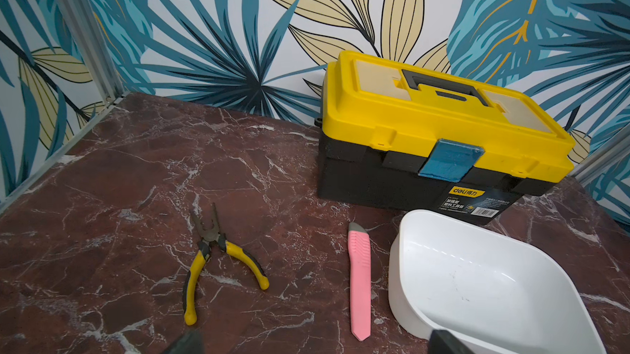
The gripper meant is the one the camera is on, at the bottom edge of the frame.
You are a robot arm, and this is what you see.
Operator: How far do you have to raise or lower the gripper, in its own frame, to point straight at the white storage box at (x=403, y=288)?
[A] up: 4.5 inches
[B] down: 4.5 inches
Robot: B
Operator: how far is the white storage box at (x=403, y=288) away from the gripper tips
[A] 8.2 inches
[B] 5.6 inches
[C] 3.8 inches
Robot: A
